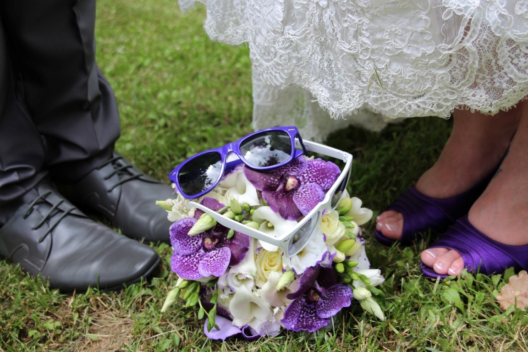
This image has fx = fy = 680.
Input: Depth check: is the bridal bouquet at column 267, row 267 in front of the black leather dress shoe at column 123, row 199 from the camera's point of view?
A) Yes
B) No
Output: A
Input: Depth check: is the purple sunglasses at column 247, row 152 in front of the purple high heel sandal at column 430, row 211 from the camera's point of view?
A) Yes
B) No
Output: A
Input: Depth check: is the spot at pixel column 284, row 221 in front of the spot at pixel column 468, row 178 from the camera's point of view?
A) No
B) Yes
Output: B
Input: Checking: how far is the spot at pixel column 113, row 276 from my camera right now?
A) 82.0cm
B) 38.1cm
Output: A
